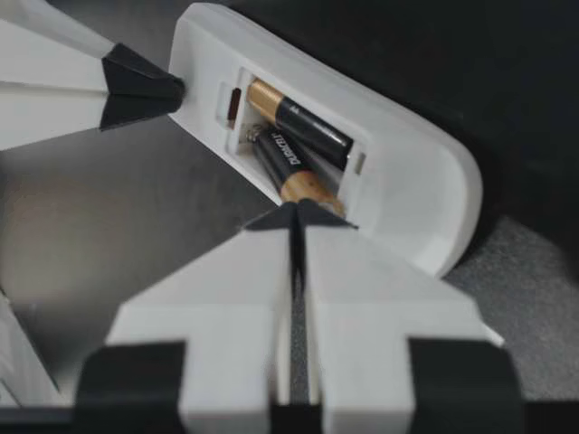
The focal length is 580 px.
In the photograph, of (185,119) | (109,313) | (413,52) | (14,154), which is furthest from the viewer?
(14,154)

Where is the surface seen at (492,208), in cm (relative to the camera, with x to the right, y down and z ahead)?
(5.7, -0.5, 16.0)

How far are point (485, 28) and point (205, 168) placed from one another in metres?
0.148

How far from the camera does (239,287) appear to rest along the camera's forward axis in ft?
0.245

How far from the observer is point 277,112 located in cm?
18.7

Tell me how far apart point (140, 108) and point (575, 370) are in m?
0.163

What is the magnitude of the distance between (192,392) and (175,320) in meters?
0.012

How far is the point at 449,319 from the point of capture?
65 millimetres

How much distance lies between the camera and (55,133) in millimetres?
197

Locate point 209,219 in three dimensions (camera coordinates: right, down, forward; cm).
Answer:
(-3.7, -0.3, 27.2)

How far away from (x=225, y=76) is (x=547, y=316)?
0.128m

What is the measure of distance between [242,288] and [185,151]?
0.214 metres

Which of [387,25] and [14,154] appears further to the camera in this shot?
[14,154]

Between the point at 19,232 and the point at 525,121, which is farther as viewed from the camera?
the point at 19,232

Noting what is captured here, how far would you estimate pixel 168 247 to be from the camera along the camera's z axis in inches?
12.06

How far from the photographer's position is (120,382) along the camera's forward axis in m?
0.058

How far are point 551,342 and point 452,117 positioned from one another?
0.067 meters

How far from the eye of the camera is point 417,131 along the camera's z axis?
158 mm

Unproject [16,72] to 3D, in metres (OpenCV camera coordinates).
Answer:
(-0.085, -0.048, 0.180)

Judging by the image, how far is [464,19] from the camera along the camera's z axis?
0.518 feet

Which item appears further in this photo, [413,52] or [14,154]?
[14,154]

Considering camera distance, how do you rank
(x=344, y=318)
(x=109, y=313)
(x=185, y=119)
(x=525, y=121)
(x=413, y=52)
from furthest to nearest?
(x=109, y=313), (x=185, y=119), (x=413, y=52), (x=525, y=121), (x=344, y=318)

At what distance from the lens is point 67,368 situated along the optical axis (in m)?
0.467
